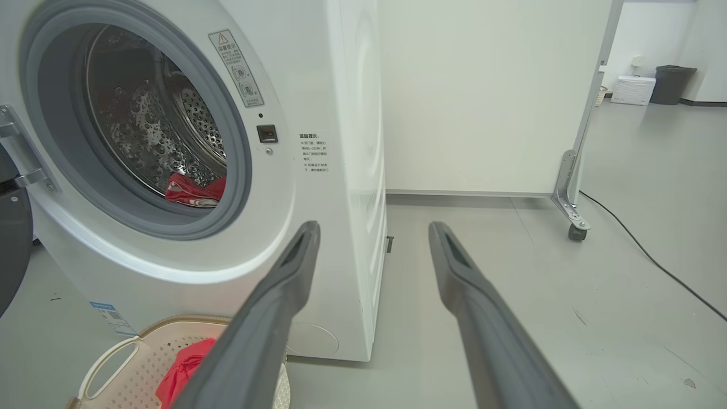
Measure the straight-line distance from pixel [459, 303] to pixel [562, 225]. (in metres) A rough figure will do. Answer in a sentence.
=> A string stretched from pixel [459, 303] to pixel [562, 225] would measure 1.02 m.
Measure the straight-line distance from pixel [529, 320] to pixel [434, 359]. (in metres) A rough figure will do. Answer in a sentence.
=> A string stretched from pixel [529, 320] to pixel [434, 359] would measure 0.24 m.
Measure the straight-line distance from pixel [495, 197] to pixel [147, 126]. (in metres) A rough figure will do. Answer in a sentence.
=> A string stretched from pixel [495, 197] to pixel [147, 126] would measure 1.12 m.
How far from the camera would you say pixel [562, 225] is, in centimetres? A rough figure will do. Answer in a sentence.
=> From where the picture was taken, pixel [562, 225] is about 89 cm away.
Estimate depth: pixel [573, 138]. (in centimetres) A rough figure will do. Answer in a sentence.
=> The z-distance from the camera to pixel [573, 138] is 81 cm.
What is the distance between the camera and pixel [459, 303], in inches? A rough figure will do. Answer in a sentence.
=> The depth of pixel [459, 303] is 3 in.
